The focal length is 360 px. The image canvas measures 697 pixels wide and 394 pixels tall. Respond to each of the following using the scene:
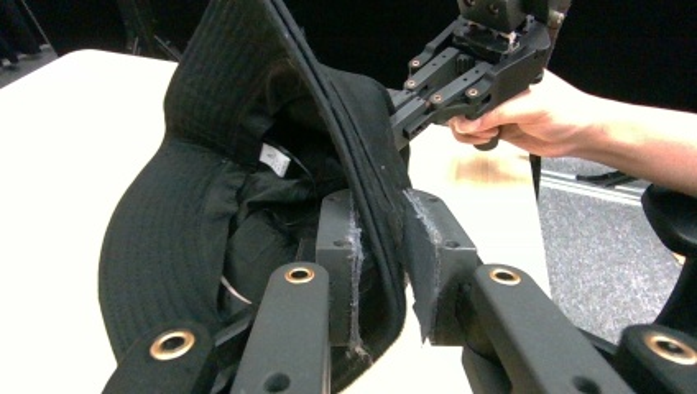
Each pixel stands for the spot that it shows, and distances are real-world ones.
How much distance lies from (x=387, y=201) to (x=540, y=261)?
0.218m

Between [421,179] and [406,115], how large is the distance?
0.119 metres

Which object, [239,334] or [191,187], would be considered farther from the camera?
[191,187]

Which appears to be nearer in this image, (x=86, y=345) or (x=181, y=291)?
(x=181, y=291)

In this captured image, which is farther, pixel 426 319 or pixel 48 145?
pixel 48 145

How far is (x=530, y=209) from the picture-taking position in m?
0.318

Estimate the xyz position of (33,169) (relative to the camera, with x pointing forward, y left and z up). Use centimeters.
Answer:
(32.5, 29.0, 2.5)

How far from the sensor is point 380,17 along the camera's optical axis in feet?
2.003

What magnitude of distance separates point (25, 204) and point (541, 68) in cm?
41.7

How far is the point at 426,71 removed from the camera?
10.11 inches

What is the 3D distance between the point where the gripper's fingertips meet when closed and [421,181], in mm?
232

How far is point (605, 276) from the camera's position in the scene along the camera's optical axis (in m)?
1.059

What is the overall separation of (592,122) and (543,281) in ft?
0.438

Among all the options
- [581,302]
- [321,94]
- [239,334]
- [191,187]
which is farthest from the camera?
[581,302]

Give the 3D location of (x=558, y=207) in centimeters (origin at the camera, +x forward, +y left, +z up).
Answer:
(124.8, -73.6, -3.6)

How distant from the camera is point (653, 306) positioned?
1003 mm

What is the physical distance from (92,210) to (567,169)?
5.065 ft

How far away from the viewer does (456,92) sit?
0.232 meters

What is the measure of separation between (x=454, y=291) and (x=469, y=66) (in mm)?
214

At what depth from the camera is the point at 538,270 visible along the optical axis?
10.73 inches

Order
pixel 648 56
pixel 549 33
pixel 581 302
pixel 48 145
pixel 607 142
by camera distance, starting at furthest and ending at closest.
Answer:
pixel 581 302, pixel 648 56, pixel 48 145, pixel 607 142, pixel 549 33

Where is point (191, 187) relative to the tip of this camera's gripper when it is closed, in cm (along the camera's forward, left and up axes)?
(9.0, 10.0, 1.3)

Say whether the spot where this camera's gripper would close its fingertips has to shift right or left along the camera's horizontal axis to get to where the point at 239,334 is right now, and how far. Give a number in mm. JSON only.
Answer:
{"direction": "left", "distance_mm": 30}

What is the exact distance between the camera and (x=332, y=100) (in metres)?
0.104

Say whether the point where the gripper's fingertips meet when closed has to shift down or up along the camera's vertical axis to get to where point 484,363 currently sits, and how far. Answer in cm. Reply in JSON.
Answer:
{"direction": "down", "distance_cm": 2.6}

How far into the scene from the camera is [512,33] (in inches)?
9.38

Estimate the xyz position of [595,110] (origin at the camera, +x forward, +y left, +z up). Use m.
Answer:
(0.282, -0.197, 0.069)
